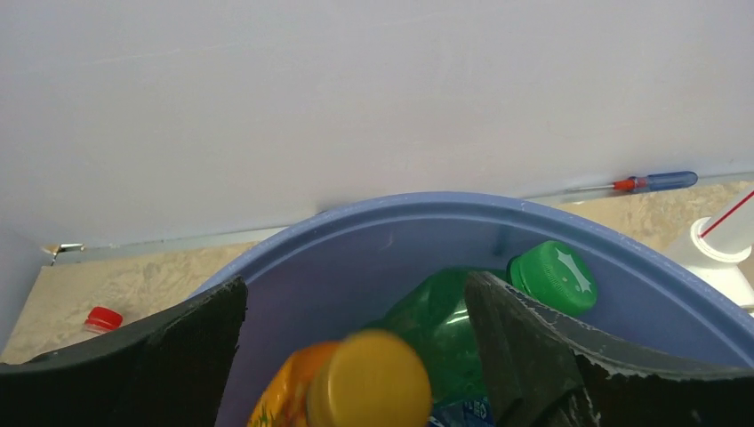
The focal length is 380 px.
1. side-to-side offset of the red cap at (106,319) from fingertips
A. 28.6 centimetres to the left
B. 28.6 centimetres to the right
A. 28.6 centimetres to the left
2. How far forward, along the gripper's axis, is the red cap at (106,319) from the tips of the jaws?
A. 16.7 centimetres
B. 10.7 centimetres
C. 6.8 centimetres
D. 4.3 centimetres
B. 10.7 centimetres
3. Which side of the fingers is the green bottle at (428,318) on, and how far over?
A. 2.9 centimetres to the right
B. 2.9 centimetres to the left
A. 2.9 centimetres to the right
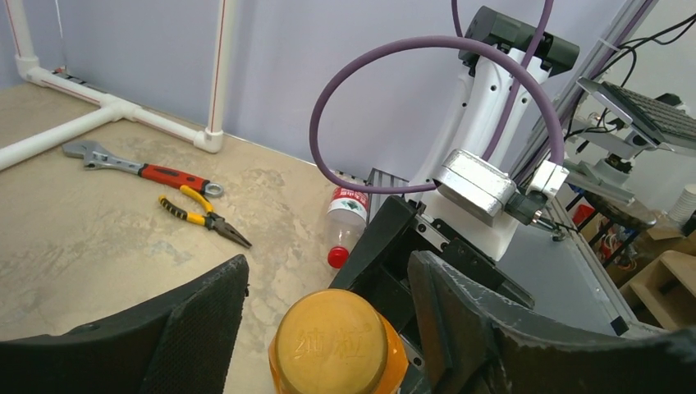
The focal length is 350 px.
4. How far forward, along the gripper's axis, is the red cap from the tips of the jaws?
A. 44.4 centimetres
B. 21.5 centimetres
B. 21.5 centimetres
